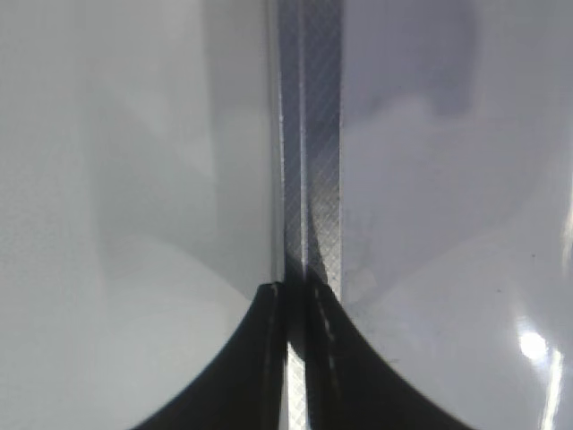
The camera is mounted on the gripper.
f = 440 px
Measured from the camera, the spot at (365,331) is 120 mm away.
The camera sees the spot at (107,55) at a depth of 99 mm.
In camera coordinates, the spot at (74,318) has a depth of 113 mm.
